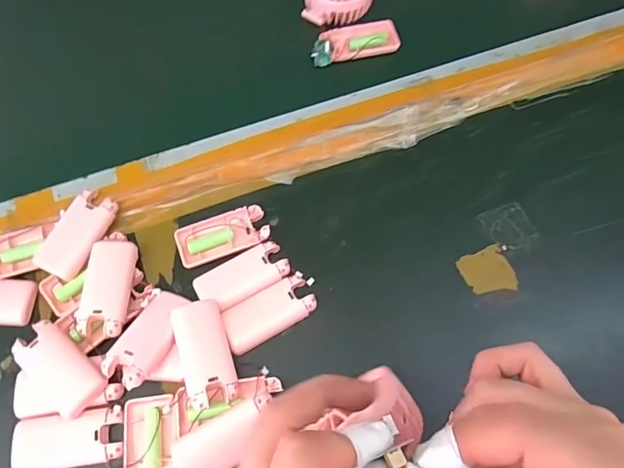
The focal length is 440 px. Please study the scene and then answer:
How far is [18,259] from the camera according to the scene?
43.0cm

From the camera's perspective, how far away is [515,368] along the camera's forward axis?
0.209m

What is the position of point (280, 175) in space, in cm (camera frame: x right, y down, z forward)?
(-3.6, -6.6, 49.5)

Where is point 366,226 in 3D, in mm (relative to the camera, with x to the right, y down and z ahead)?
(57, -8, 472)

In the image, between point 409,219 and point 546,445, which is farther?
point 409,219

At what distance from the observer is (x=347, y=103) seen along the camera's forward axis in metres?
0.514

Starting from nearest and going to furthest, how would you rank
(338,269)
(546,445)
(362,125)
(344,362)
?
(546,445) → (344,362) → (338,269) → (362,125)

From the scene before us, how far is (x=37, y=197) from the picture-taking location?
1.477 ft

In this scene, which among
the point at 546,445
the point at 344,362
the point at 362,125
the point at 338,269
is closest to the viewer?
the point at 546,445

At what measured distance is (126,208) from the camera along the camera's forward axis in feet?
1.497

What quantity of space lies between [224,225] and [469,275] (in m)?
0.256

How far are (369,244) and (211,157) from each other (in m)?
0.199

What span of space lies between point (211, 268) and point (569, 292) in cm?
35.8

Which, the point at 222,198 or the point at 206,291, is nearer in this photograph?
the point at 206,291

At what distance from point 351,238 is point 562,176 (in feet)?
0.792

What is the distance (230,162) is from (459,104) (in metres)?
0.279

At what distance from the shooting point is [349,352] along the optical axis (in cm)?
41.5

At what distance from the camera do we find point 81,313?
1.288ft

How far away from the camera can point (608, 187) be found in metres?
0.491

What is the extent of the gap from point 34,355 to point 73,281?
78mm

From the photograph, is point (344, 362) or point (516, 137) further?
point (516, 137)

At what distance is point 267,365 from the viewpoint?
0.409 m

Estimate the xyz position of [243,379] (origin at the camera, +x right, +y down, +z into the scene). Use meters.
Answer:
(-0.062, 0.131, 0.389)
